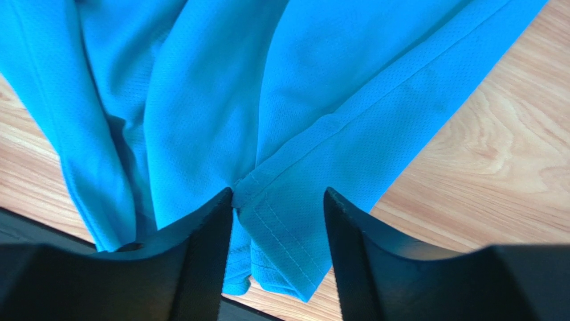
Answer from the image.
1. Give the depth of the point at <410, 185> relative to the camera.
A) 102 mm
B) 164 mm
B
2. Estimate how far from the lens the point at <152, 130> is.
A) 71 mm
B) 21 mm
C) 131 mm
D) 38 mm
C
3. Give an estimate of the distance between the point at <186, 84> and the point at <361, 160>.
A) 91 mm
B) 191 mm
A
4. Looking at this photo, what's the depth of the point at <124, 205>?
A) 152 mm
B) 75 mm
A
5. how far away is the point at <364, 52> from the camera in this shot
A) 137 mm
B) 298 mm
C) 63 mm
A
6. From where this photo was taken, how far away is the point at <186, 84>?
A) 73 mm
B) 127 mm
B
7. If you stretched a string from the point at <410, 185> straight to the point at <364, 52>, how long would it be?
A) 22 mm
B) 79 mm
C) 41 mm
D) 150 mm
B
